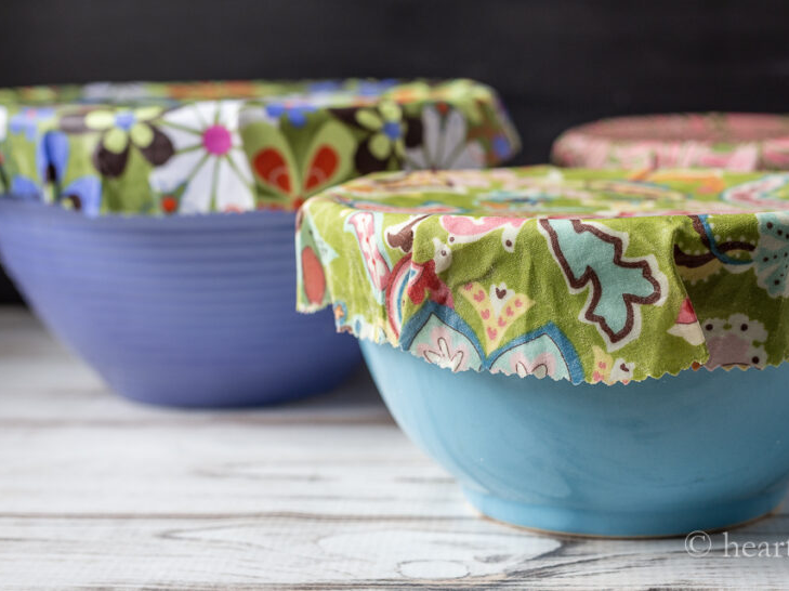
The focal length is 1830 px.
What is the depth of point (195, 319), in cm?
79.4
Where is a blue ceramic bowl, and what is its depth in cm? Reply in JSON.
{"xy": [631, 438], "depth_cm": 60.3}
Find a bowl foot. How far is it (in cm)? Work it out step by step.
Location: (625, 517)
Opposite edges: (476, 509), (778, 504)
Size in pixels = √((778 - 476)² + (509 - 504)²) = 302 px
Actual size ≈ 10.6 cm
Depth = focal length · actual size / size in pixels = 1830 · 10.6 / 302 = 64.2 cm
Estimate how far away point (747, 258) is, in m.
0.573
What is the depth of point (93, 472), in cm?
74.1
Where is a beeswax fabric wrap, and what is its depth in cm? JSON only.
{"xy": [616, 264], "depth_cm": 57.0}
